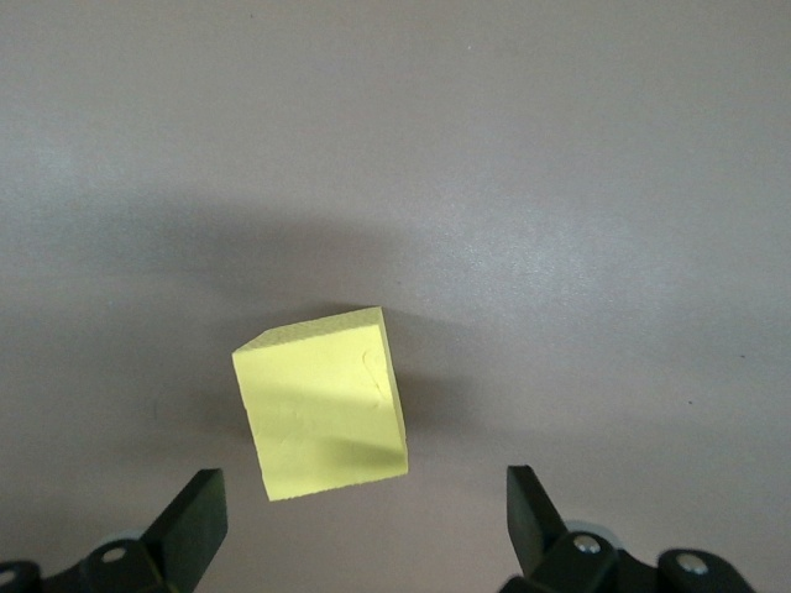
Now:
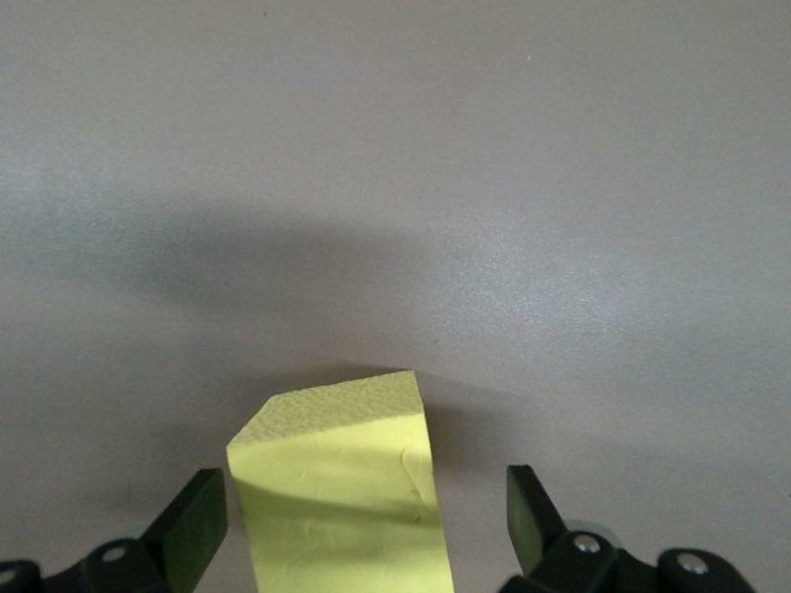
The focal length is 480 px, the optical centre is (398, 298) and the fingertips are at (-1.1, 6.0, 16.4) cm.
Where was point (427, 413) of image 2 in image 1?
[393, 341]
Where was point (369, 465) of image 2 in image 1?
[339, 363]
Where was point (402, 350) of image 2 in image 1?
[371, 290]
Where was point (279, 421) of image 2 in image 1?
[272, 339]
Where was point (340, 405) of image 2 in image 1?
[319, 328]
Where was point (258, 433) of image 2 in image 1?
[255, 345]
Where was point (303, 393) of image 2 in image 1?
[291, 326]
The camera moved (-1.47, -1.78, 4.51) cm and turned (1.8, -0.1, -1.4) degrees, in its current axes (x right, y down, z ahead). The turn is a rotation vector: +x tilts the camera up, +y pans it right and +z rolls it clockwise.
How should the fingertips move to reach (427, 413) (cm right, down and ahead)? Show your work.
Match in image 1: (393, 341)
Lens distortion: small
Without the rotation = (393, 341) rotated by (-1.8, 0.1, 1.4) degrees = (393, 356)
Shift in y = 356 - 413 = -57 px
Pixels from centre = 356 - 298 = 58 px
Depth = (focal length × move down - pixels from centre × move ahead) / shift = (480 × (-1.78) - 58 × 4.51) / (-57) = (-854.4 - 261.58) / (-57) = -1115.98 / (-57) = 19.6 cm
Right of the camera = (x - centre x) × depth / focal length = (427 - 398) × 19.6 / 480 = 1.2 cm
Down from the camera = (y - centre y) × depth / focal length = (413 - 298) × 19.6 / 480 = 4.7 cm
From the fingertips = (right, down, depth) - fingertips = (1.2, 4.7, 19.6) - (-1.1, 6.0, 16.4) = (2.3, -1.3, 3.2) cm
Between the fingers? no
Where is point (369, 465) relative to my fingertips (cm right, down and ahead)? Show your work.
Match in image 1: (339, 363)
Lens distortion: small
Without the rotation = (339, 363) rotated by (-1.8, 0.1, 1.4) degrees = (338, 377)
Shift in y = 377 - 465 = -88 px
Pixels from centre = 377 - 298 = 79 px
Depth = (focal length × move down - pixels from centre × move ahead) / shift = (480 × (-1.78) - 79 × 4.51) / (-88) = (-854.4 - 356.29) / (-88) = -1210.69 / (-88) = 13.8 cm
Right of the camera = (x - centre x) × depth / focal length = (369 - 398) × 13.8 / 480 = -0.8 cm
Down from the camera = (y - centre y) × depth / focal length = (465 - 298) × 13.8 / 480 = 4.8 cm
From the fingertips = (right, down, depth) - fingertips = (-0.8, 4.8, 13.8) - (-1.1, 6.0, 16.4) = (0.3, -1.2, -2.6) cm
Between the fingers? maybe
